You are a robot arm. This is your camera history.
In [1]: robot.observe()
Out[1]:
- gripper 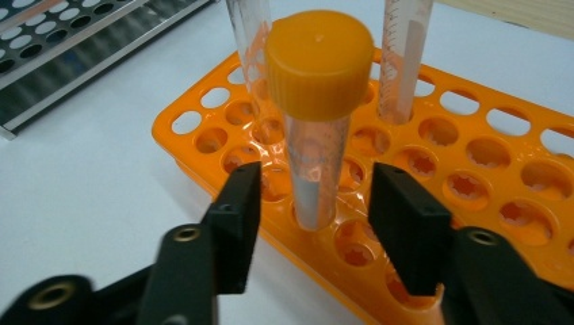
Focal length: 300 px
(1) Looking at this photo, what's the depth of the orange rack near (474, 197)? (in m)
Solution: 0.121 m
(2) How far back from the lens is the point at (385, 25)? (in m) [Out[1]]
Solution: 0.112 m
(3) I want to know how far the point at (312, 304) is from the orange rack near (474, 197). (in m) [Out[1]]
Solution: 0.090 m
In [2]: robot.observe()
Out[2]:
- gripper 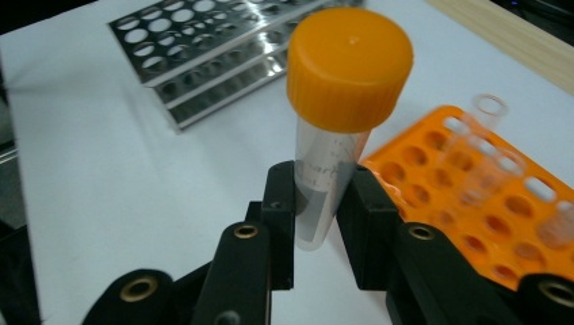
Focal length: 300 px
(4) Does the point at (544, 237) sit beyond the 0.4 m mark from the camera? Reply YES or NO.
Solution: NO
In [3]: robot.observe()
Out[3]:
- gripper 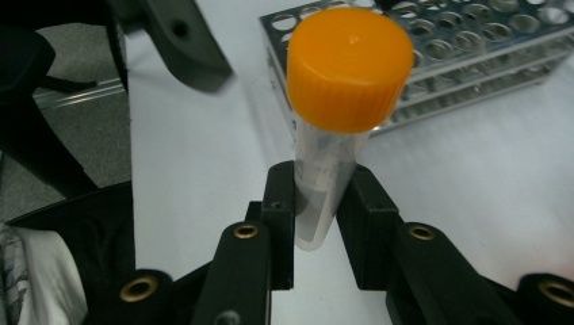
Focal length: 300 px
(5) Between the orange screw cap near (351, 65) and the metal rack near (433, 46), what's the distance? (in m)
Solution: 0.213 m
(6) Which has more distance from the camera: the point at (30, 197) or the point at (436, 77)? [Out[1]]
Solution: the point at (30, 197)
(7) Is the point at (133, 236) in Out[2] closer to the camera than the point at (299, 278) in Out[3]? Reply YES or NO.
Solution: NO
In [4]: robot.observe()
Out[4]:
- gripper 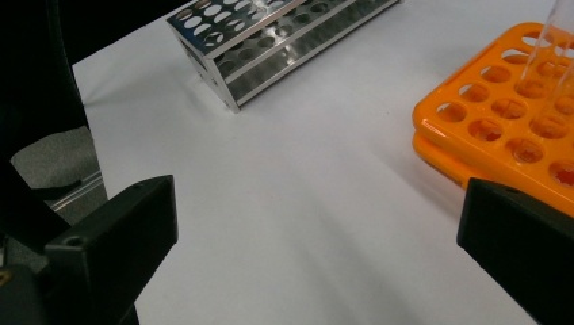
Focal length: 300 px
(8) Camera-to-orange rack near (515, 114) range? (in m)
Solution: 0.178 m
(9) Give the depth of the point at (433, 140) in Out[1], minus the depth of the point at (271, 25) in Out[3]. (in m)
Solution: -0.086 m
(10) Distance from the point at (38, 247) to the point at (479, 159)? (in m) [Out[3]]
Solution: 0.456 m
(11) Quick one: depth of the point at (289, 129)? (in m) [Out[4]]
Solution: 0.279 m
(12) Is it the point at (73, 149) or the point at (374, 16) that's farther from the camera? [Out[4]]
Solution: the point at (73, 149)
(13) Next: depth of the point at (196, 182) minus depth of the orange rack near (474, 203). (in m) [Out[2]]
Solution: 0.080 m
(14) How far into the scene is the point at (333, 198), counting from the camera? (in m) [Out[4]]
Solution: 0.228 m
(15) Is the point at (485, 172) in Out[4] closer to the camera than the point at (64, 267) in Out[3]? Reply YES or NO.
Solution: YES
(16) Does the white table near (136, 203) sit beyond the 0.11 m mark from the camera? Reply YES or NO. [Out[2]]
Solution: YES
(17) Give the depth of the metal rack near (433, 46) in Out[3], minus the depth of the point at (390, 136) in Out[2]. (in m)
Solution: -0.066 m
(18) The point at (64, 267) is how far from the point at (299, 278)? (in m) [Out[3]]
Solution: 0.275 m
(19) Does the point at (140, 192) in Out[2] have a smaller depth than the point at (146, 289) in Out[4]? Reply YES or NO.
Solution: NO
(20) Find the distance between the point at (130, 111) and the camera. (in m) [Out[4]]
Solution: 0.359 m
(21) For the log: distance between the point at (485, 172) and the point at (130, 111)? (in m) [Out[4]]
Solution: 0.367 m
